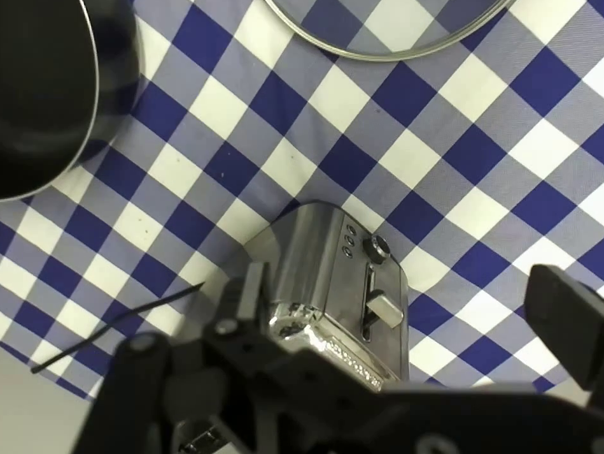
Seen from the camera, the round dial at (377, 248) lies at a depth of 432 mm.
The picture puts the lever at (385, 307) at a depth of 349 mm.
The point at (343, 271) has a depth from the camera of 384 mm.
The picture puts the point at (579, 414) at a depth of 88 mm.
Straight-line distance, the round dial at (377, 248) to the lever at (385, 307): 92 mm.
